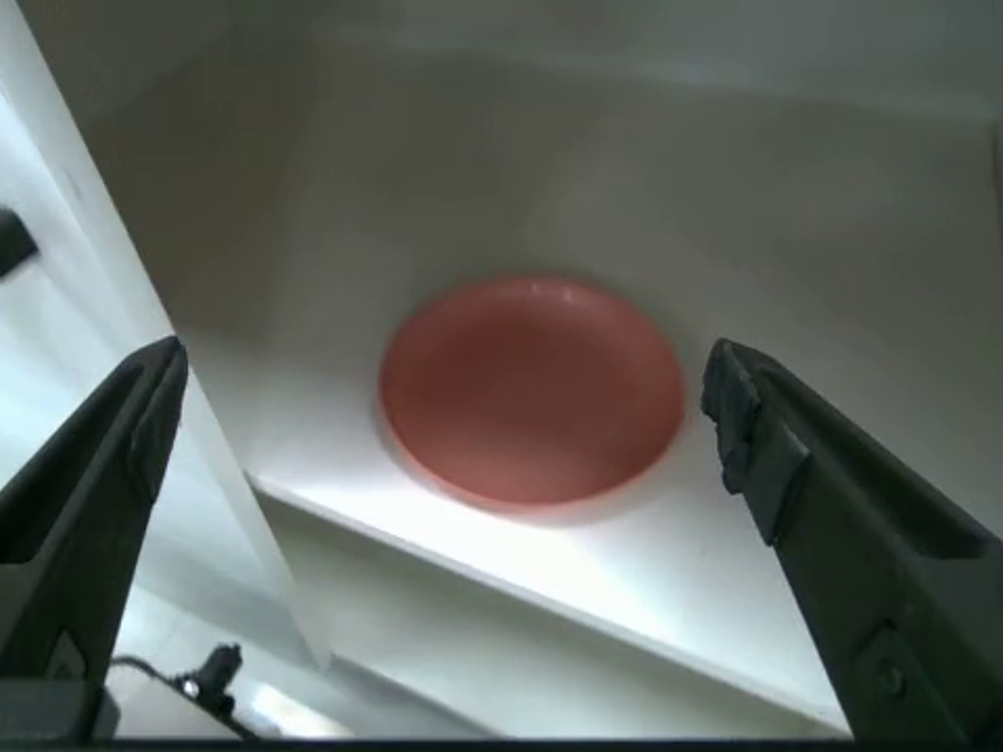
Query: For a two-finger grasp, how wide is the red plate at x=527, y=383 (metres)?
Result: about 0.156 m
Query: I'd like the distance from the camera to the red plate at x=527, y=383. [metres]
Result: about 0.366 m
